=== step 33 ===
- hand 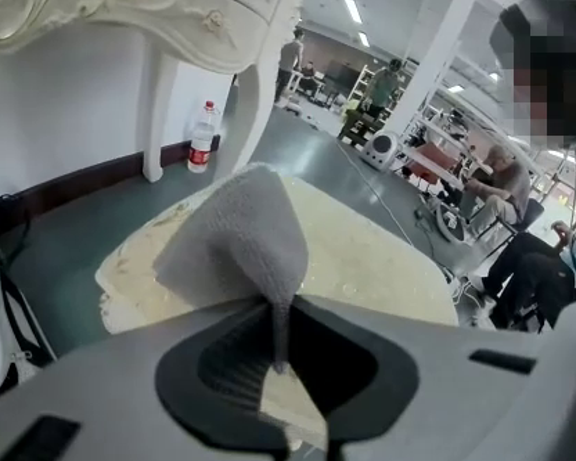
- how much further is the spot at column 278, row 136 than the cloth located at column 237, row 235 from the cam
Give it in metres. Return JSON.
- {"value_m": 1.52}
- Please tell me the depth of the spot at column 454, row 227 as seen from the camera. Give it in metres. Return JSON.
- {"value_m": 1.63}
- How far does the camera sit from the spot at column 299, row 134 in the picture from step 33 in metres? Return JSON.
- {"value_m": 1.90}
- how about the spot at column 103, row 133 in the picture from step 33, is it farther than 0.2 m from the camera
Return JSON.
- {"value": true}
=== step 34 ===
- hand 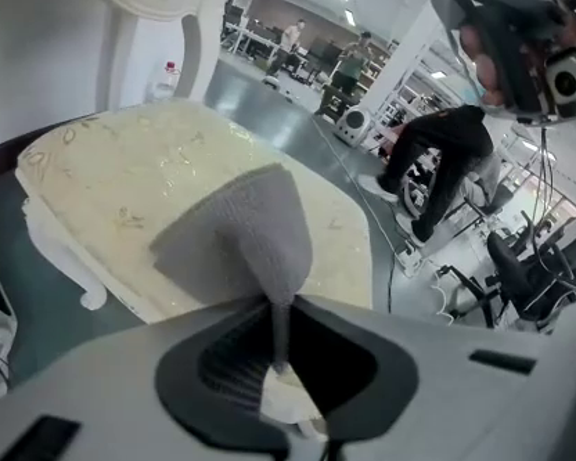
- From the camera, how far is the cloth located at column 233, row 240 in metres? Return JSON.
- {"value_m": 0.11}
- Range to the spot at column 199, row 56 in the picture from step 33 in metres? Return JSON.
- {"value_m": 0.18}
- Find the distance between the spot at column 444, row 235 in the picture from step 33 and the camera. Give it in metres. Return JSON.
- {"value_m": 1.58}
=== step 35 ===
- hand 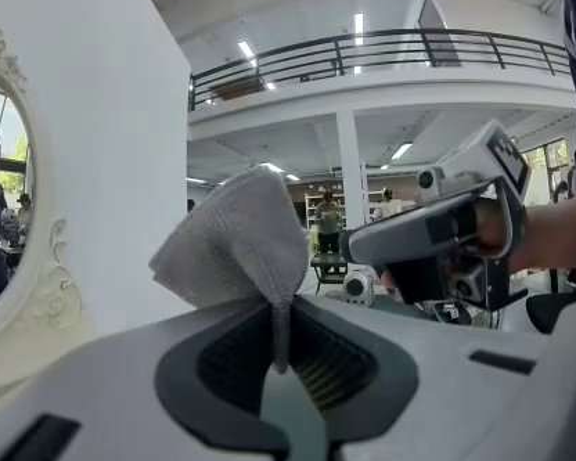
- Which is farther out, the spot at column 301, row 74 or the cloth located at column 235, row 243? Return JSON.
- {"value": "spot at column 301, row 74"}
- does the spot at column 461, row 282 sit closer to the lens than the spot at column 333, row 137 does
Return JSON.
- {"value": true}
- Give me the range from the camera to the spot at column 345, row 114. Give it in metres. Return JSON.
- {"value_m": 2.28}
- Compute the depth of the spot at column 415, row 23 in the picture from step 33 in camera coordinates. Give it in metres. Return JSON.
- {"value_m": 2.33}
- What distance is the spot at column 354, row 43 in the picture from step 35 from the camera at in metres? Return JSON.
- {"value_m": 2.29}
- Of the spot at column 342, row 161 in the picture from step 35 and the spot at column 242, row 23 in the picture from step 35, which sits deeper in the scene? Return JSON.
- {"value": "spot at column 242, row 23 in the picture from step 35"}
